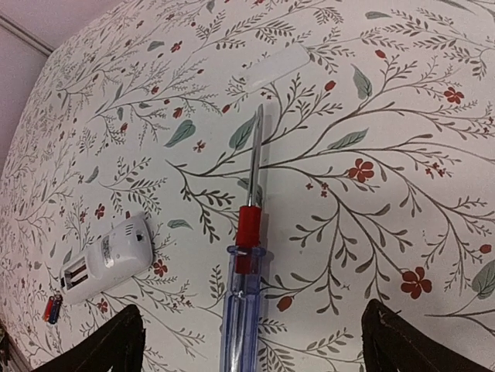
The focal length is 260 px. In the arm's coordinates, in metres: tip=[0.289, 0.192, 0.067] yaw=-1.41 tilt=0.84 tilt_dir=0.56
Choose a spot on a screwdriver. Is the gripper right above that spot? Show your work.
Screwdriver: pixel (241, 304)
Going straight down, the gripper lands at: (293, 300)
Offset right in the image ≈ -0.027 m
Offset up in the image ≈ 0.000 m
Image right, in the arm's axes = (cos(yaw), sin(yaw)) = (cos(-1.41), sin(-1.41)) = (0.160, -0.987)
Image up, in the arm's axes = (-sin(yaw), cos(yaw)) = (0.987, 0.160)
Move = offset right × image right + offset up × image up = -0.027 × (0.160, -0.987) + 0.000 × (0.987, 0.160) = (-0.004, 0.027) m
Target = tip + move = (0.289, 0.192) + (-0.004, 0.027) = (0.285, 0.219) m
Distance to move = √((-0.004)² + 0.027²) = 0.027 m
Lined up (within 0.02 m)? 0.027 ≥ 0.02, so no
